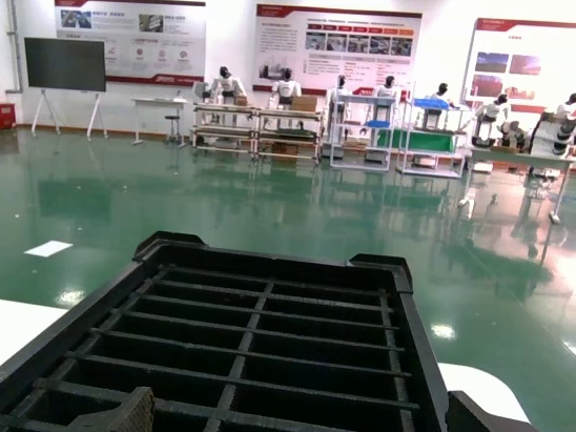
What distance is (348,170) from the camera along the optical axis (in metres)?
6.370

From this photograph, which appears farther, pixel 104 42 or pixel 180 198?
pixel 104 42

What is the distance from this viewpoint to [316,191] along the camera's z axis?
16.288 ft

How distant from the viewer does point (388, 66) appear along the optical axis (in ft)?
20.987

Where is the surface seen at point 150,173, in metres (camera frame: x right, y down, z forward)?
(-1.786, -0.546, 5.310)

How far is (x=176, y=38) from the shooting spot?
7.109m

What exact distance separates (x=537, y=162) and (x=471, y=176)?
5.488 ft

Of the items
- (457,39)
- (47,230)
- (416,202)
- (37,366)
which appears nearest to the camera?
(37,366)

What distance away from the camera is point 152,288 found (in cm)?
49.4

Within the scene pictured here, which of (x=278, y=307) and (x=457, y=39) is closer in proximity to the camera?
(x=278, y=307)

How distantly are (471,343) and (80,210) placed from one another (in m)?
3.248

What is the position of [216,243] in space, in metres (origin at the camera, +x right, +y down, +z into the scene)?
(-0.542, 0.206, 3.080)

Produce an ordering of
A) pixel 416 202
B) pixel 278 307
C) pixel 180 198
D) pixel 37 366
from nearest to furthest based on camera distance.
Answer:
1. pixel 37 366
2. pixel 278 307
3. pixel 180 198
4. pixel 416 202

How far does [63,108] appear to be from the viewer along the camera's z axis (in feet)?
24.499

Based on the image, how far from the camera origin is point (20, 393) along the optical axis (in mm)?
300

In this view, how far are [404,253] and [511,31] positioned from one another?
4.697 m

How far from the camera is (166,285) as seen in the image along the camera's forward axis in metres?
0.500

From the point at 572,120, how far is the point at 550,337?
117.53 inches

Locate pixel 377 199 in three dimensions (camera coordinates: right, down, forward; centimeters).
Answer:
(103.5, -19.3, 480.9)

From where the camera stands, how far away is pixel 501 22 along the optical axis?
601.6cm

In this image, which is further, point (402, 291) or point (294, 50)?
point (294, 50)

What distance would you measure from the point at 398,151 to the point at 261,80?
8.598ft

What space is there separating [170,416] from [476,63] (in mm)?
6938
